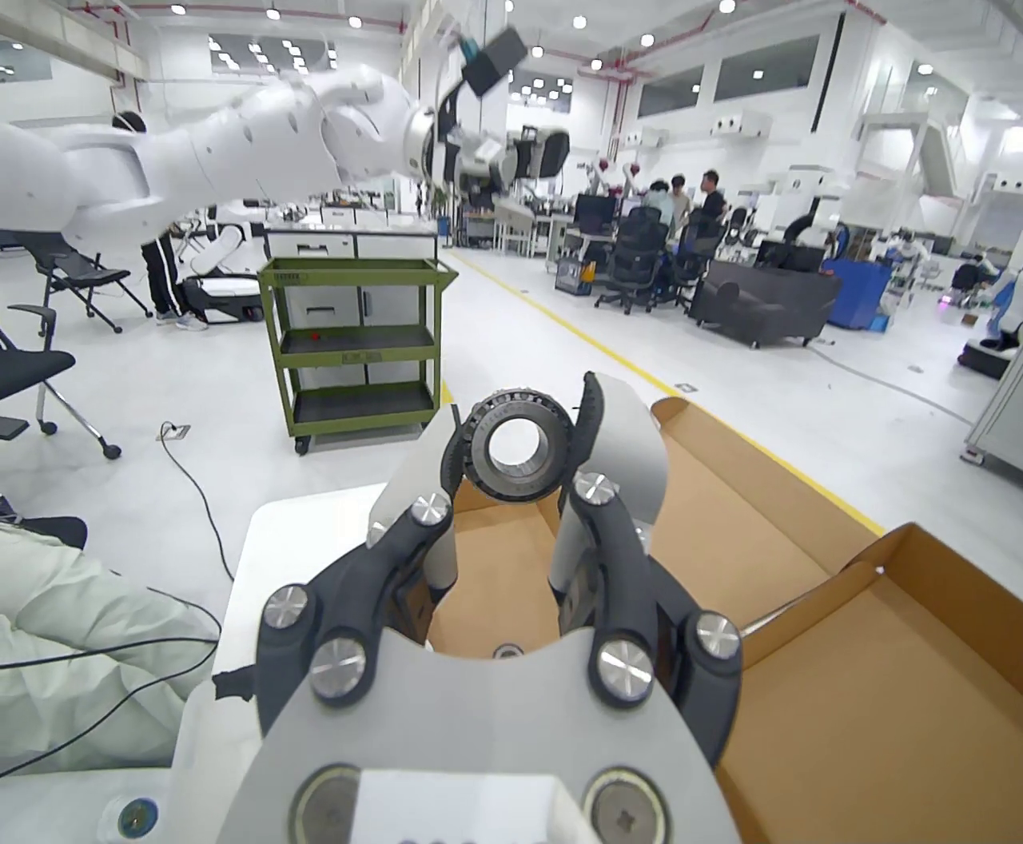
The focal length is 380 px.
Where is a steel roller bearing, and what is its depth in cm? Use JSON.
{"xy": [534, 479], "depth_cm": 12.0}
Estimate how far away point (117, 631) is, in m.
0.560
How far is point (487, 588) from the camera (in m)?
0.474
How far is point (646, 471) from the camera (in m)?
0.091
